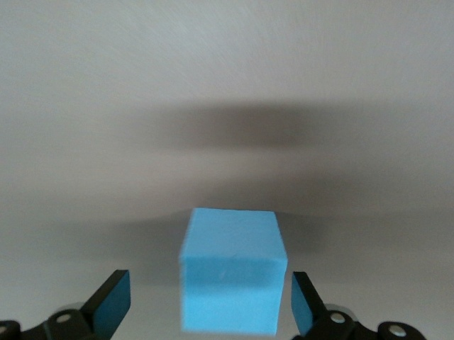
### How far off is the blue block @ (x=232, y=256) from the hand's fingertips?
2.8 cm.

